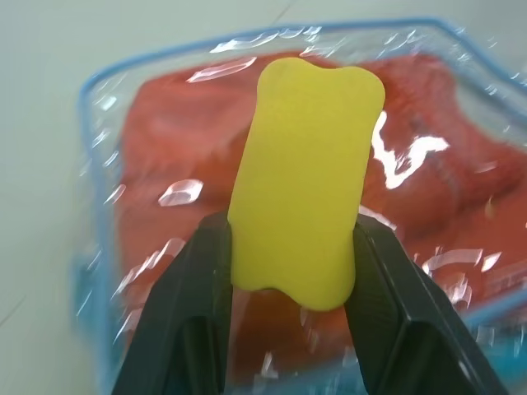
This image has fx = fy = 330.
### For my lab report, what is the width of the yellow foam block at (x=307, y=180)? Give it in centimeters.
3.5

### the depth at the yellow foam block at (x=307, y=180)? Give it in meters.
0.087

